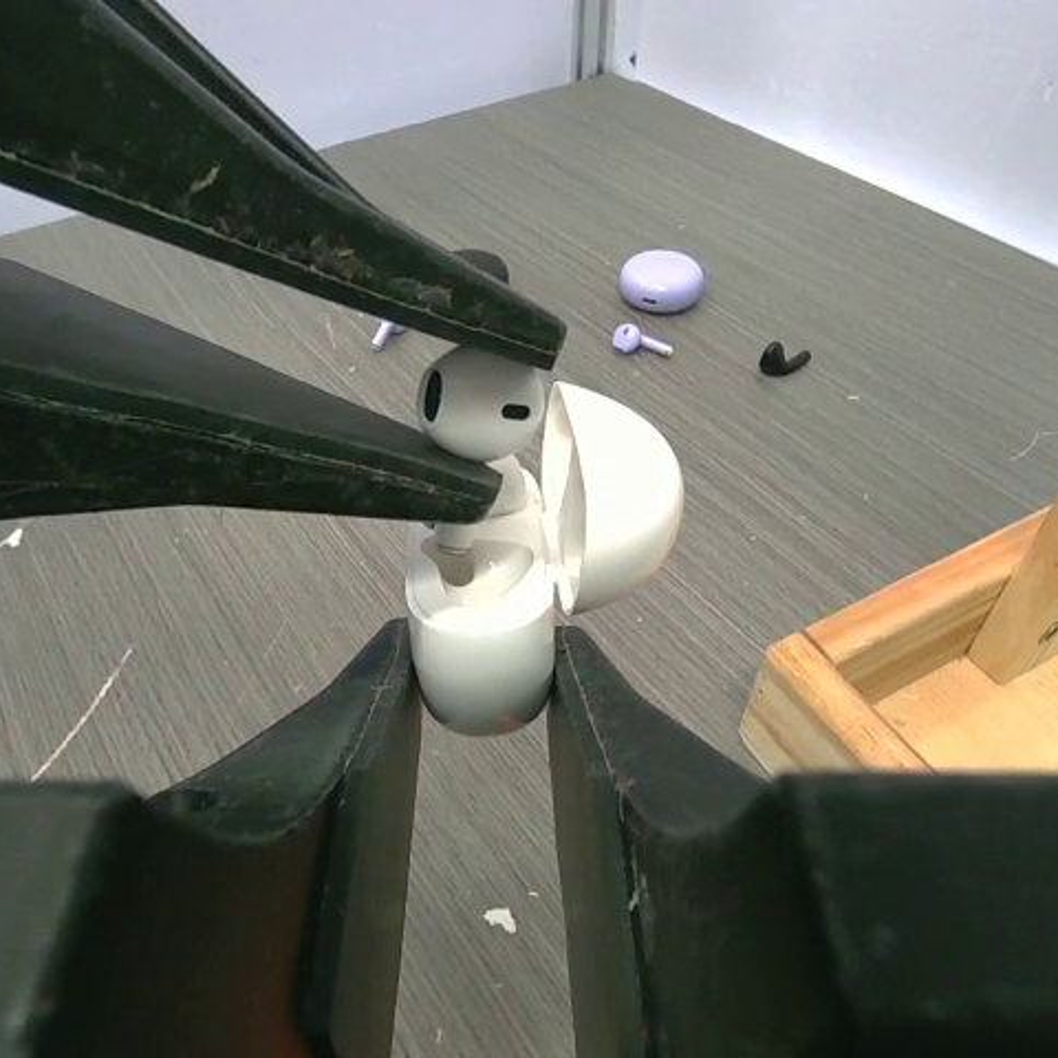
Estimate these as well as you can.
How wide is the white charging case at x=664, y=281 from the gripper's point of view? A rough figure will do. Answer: 5 cm
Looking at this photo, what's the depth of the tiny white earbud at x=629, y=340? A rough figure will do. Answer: 47 cm
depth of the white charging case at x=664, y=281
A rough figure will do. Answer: 49 cm
